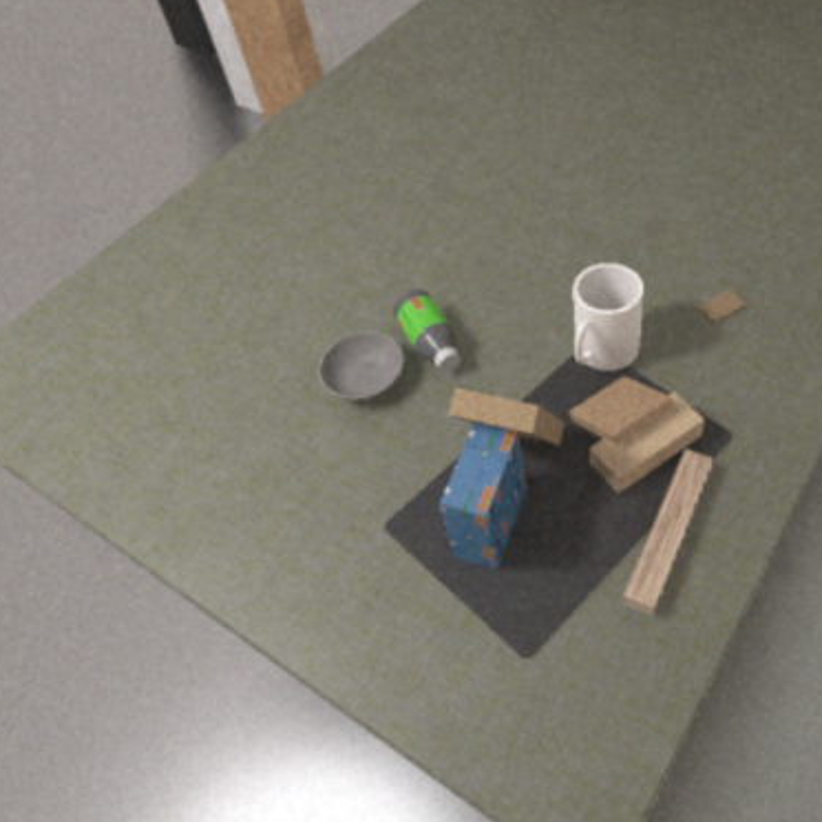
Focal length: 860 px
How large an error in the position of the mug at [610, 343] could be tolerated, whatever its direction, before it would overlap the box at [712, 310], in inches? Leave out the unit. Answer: 3.8
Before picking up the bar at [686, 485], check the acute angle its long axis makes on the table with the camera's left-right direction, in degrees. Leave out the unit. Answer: 60
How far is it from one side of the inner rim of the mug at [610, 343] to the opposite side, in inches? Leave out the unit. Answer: 2.9
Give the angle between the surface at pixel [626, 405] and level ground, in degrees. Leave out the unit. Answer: 28
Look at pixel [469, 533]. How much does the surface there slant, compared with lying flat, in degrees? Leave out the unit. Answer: 90
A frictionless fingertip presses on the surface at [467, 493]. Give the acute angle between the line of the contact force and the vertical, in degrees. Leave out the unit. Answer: 0
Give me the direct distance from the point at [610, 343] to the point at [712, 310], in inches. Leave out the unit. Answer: 6.8
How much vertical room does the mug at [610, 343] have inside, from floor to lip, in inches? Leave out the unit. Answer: 4.1
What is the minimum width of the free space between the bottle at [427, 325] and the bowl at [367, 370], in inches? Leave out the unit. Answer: 0.7
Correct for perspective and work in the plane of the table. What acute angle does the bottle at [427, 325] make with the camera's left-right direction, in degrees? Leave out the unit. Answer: 66
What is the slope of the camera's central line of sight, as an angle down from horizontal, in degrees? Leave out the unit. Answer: 53
